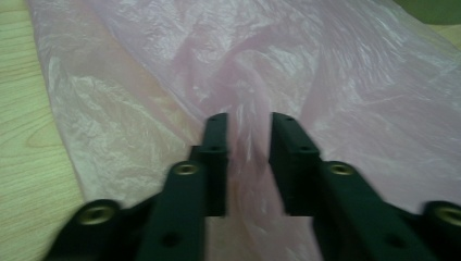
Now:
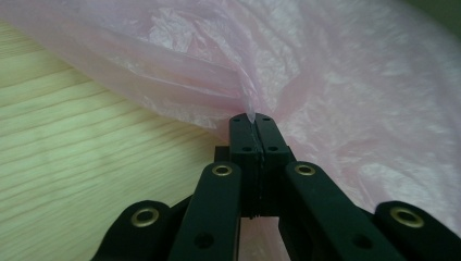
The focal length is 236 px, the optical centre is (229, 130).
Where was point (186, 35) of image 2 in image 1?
out of view
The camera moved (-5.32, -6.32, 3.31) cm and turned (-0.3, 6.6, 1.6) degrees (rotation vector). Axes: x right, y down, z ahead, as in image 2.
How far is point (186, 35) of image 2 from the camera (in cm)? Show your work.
In image 1: out of view, so can't triangulate
Depth by eye ~ 15.0 cm
